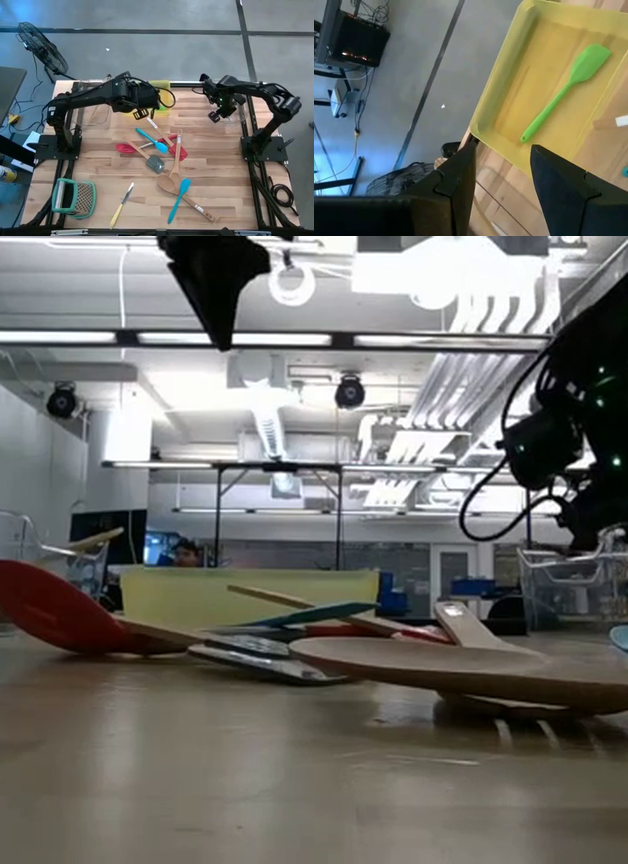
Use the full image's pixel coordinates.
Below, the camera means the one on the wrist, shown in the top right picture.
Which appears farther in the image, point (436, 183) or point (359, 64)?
point (359, 64)

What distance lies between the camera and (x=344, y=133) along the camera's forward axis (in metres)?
3.26

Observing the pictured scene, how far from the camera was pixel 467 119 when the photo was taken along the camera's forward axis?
1.69 m

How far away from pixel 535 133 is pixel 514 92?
9.2 cm

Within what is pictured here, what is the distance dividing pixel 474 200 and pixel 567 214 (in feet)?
1.42

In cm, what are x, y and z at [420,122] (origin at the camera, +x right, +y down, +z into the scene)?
(-49.1, 4.8, 209.5)

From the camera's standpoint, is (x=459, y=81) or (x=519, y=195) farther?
(x=459, y=81)

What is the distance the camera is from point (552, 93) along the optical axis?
14.64 inches

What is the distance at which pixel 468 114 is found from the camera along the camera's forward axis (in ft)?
5.51

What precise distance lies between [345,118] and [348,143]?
373mm

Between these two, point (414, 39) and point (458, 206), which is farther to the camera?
point (414, 39)

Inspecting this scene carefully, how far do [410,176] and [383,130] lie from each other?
109.0 cm

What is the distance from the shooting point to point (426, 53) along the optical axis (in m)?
2.09

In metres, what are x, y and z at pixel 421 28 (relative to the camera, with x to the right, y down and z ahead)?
(-0.505, -0.906, 2.179)

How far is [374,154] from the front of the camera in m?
2.65

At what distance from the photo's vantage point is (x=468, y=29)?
1.74 m

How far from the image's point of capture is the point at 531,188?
386mm
